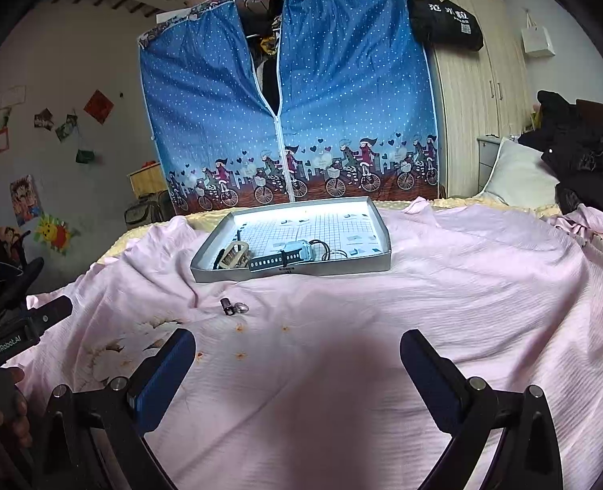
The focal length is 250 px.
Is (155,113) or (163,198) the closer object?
(155,113)

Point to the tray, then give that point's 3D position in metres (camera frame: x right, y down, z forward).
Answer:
[206, 258], at (-0.193, 0.026, 0.474)

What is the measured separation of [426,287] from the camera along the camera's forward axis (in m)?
0.307

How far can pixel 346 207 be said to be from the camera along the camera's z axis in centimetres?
57.5

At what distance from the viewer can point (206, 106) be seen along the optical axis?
1068 mm

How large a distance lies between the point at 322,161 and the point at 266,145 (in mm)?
282

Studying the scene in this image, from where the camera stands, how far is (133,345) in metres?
0.235

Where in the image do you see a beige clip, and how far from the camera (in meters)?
(233, 255), 0.418 meters

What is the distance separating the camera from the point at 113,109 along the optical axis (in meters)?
1.768

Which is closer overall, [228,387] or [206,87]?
[228,387]

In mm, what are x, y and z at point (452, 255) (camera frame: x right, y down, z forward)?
(246, 14, 347)

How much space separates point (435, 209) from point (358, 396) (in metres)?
0.520

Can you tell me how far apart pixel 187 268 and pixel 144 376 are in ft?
1.396

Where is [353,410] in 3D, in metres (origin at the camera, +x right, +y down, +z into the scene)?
(0.045, 0.138, 0.169)

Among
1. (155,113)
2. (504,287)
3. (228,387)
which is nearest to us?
(228,387)

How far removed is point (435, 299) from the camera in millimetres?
282

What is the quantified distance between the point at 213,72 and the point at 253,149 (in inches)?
19.49

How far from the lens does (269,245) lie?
0.491 m

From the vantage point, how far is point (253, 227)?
1.917 feet

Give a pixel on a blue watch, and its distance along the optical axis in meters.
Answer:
(289,255), 0.357 meters
